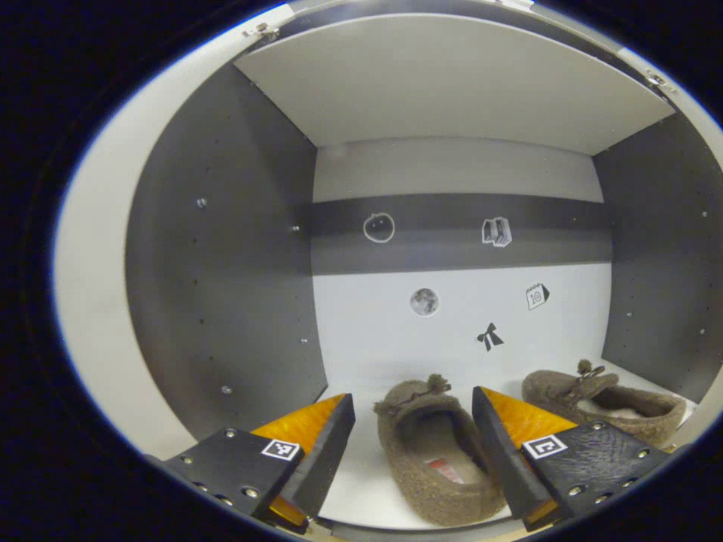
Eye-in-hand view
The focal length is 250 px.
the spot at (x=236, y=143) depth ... 16.9 centimetres.
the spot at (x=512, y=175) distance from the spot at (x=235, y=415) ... 48.4 centimetres.
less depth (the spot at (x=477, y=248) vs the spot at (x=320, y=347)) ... The spot at (x=477, y=248).
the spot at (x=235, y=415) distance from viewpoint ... 14.9 centimetres.
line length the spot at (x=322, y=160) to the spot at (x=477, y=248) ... 28.9 centimetres.
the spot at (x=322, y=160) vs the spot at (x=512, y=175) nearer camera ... The spot at (x=512, y=175).
